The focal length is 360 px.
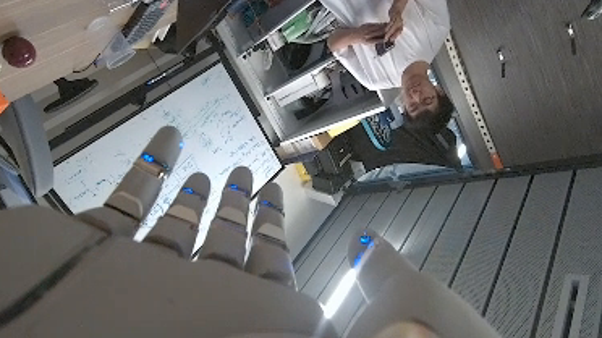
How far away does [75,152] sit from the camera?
167.7 centimetres

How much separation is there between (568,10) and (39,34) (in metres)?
2.042

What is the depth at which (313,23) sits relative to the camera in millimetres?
2016

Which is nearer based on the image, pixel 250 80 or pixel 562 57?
pixel 562 57

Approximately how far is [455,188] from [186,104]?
5.869 feet

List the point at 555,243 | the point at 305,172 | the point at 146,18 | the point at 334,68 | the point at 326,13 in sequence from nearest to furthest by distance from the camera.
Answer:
the point at 146,18
the point at 555,243
the point at 326,13
the point at 334,68
the point at 305,172

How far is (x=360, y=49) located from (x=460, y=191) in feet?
3.861

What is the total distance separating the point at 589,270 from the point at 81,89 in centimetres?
227.2

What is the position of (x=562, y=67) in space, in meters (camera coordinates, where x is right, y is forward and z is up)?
(1.288, 1.828, 0.464)

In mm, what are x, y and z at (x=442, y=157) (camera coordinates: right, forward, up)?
(868, 2243, 63)

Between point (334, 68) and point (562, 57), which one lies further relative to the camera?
point (334, 68)

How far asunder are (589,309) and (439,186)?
122.7 cm

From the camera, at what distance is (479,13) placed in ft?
6.135

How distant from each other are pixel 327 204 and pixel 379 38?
1.590 m

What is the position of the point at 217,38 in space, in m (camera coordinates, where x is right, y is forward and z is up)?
(-0.538, 2.287, 0.774)

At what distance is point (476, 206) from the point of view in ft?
7.157

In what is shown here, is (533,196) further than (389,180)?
No

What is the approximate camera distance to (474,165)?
2.375 m

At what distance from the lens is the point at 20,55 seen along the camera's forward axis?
654mm

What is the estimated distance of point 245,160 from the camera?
7.388ft

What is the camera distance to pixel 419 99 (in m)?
1.829

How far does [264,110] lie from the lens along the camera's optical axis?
2.444 m

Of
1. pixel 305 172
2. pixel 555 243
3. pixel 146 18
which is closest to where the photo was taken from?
pixel 146 18
